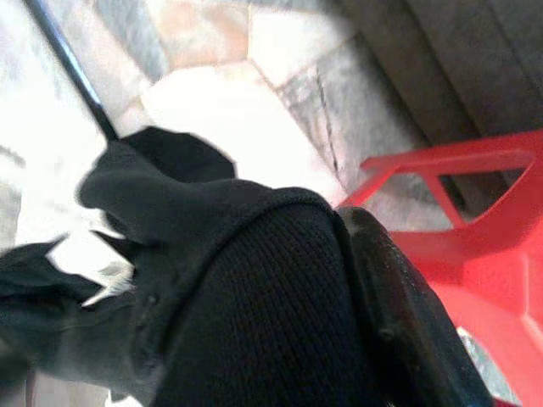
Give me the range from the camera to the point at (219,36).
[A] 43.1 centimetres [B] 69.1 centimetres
B
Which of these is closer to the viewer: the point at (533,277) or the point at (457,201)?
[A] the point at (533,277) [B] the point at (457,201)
A
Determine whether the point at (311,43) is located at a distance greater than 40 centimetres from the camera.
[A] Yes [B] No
A
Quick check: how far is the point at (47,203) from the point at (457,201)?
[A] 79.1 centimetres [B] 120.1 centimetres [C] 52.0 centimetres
A
